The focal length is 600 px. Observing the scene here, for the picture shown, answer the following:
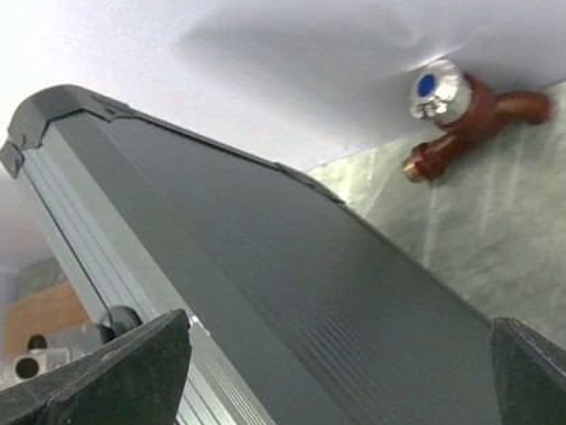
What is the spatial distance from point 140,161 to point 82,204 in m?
0.031

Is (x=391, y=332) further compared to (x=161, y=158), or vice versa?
(x=161, y=158)

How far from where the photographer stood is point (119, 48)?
35.5 cm

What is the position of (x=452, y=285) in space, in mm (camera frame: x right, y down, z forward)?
(119, 51, 404)

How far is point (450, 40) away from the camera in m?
0.337

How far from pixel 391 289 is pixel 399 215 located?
5.09 inches

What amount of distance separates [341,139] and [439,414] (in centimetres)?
28.8

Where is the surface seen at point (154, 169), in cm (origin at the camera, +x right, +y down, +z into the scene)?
(-5.6, -1.9, 27.3)

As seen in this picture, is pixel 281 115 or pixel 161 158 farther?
pixel 281 115

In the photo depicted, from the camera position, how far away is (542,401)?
0.098 meters

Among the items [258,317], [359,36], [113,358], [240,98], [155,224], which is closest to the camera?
[113,358]

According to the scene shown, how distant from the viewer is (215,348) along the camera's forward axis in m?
0.198

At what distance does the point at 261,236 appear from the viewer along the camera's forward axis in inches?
10.98

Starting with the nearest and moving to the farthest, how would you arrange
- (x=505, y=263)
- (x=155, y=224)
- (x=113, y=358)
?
(x=113, y=358) < (x=155, y=224) < (x=505, y=263)

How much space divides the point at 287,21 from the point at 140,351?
0.245m

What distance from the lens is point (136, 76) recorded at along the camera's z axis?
0.385 metres

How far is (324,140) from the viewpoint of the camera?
477 millimetres

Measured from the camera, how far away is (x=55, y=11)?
324mm

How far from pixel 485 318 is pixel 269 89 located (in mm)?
209

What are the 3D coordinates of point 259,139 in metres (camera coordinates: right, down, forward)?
(-0.017, -0.057, 0.478)

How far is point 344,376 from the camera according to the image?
20.3 cm

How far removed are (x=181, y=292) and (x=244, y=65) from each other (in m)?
0.194

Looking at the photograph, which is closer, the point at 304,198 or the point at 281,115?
the point at 304,198
